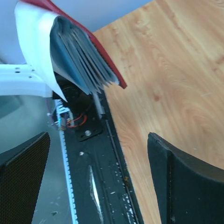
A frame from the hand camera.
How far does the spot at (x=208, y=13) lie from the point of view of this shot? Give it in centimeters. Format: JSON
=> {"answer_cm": 52.9}
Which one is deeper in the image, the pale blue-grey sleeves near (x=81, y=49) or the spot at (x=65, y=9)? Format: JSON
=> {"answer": "spot at (x=65, y=9)"}
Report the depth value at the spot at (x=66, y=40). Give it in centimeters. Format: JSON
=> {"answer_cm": 13.4}
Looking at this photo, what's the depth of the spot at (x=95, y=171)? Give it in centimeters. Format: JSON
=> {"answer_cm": 44.4}
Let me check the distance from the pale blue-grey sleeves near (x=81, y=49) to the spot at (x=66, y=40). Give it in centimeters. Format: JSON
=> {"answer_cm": 1.2}
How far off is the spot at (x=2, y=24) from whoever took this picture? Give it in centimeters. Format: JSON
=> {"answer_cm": 61.0}
